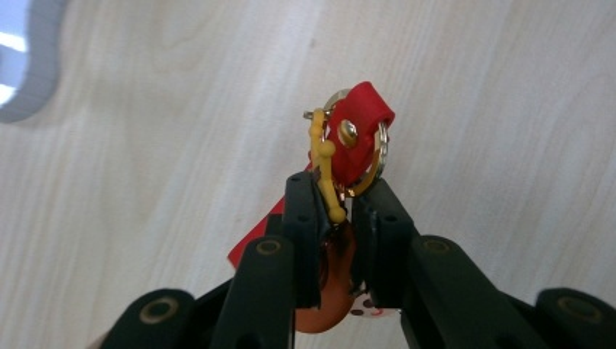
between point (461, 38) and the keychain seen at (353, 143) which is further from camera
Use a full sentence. Seen from the camera, of point (461, 38) and the keychain seen at (353, 143) the further one is point (461, 38).
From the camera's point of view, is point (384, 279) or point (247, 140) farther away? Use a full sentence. Looking at point (247, 140) and point (384, 279), the one further back is point (247, 140).
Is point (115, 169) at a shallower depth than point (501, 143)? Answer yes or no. no
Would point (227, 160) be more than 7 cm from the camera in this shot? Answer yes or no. yes
